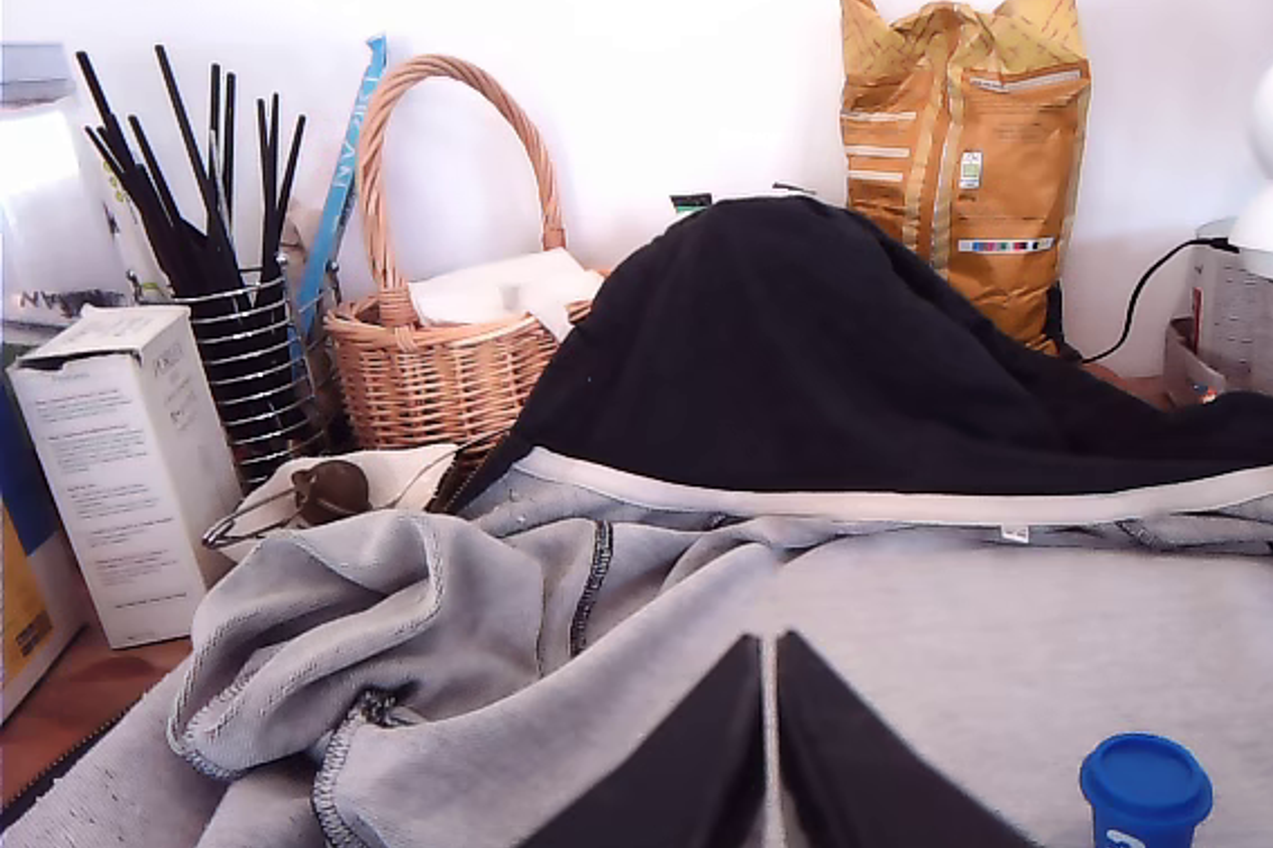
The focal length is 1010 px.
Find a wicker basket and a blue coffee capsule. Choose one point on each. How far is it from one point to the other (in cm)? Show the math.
Wicker basket: at (438, 353), depth ≈ 62.2 cm
Blue coffee capsule: at (1146, 797), depth ≈ 29.2 cm
Difference across the image ≈ 33.2 cm
Depth difference = 62.2 - 29.2 = 33.0 cm
Total distance = sqrt(difference across the image^2 + depth difference^2) = sqrt(33.2^2 + 33.0^2) = 46.8 cm
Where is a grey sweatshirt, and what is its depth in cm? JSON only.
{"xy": [676, 636], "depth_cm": 46.2}
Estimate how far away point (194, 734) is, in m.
0.357
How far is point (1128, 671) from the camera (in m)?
0.410
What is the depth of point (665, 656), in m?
0.451
